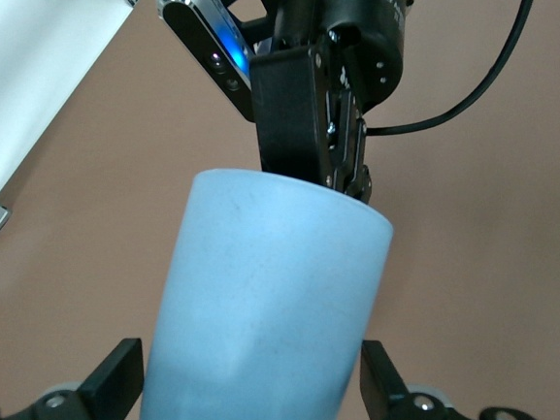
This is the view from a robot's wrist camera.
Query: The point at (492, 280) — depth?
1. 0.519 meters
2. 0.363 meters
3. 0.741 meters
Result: 1
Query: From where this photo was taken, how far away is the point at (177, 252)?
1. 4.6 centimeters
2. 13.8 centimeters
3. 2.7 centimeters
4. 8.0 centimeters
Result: 2
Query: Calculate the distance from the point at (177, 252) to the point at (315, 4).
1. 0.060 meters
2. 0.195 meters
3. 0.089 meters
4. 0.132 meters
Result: 4
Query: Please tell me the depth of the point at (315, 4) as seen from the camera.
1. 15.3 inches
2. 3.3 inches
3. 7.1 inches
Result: 3
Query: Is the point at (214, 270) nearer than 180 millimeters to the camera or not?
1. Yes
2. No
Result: 1
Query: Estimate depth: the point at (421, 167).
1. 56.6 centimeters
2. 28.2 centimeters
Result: 1
